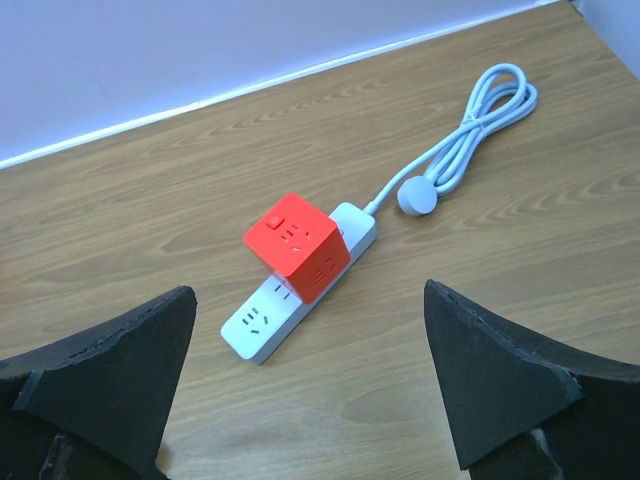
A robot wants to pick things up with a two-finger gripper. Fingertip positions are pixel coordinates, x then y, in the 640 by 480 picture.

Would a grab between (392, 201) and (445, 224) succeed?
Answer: No

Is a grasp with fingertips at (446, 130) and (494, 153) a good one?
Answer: Yes

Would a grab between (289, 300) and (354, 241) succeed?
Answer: Yes

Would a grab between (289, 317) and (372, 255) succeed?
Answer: No

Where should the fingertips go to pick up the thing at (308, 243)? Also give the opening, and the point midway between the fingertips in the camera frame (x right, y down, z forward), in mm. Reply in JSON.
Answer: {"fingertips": [[267, 292], [329, 211]], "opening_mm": 90, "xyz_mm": [-19, 6, 338]}

